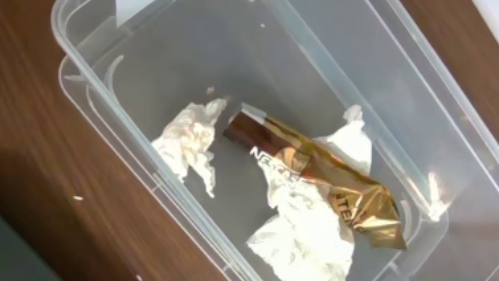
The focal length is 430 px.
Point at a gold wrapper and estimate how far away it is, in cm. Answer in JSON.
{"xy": [363, 203], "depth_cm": 33.0}
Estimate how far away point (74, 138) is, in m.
0.329
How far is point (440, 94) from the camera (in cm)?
29.8
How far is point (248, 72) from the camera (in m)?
0.361
